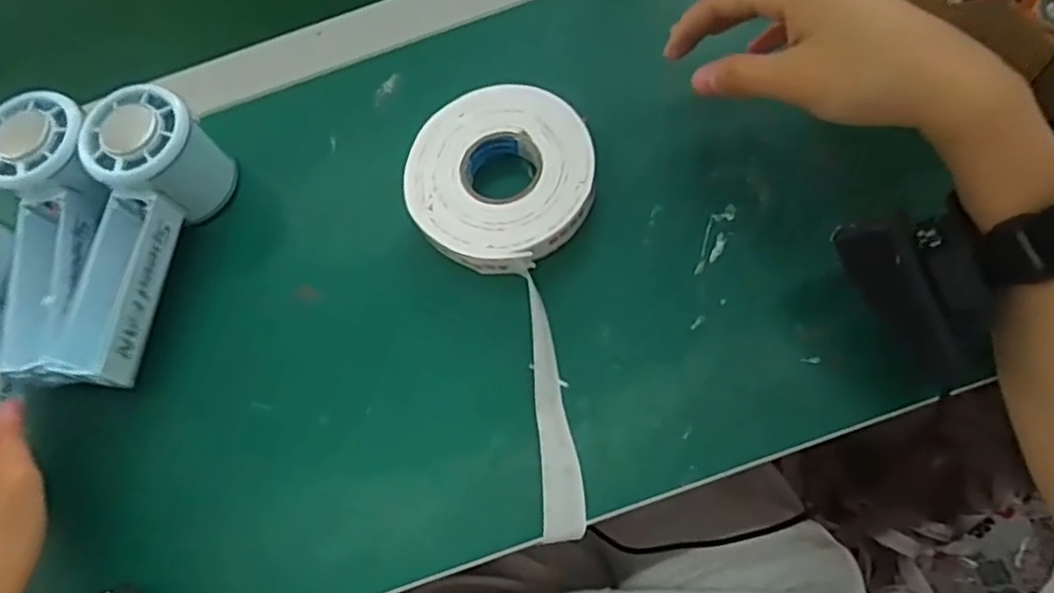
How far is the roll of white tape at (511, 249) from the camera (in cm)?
33.6
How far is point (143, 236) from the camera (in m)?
0.326
